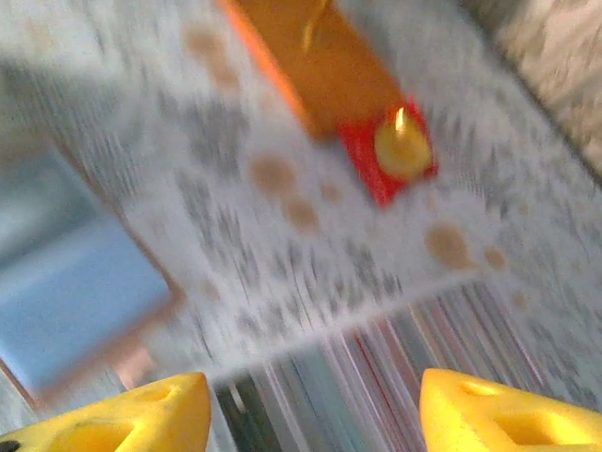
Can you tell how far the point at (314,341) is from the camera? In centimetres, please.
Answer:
25.0 cm
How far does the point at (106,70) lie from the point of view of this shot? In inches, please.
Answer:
13.7 in
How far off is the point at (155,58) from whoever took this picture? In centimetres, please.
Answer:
36.9 cm
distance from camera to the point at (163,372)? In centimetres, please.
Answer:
26.6 cm
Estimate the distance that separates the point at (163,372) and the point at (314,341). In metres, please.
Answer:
0.099 m
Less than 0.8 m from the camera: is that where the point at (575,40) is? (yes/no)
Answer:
yes
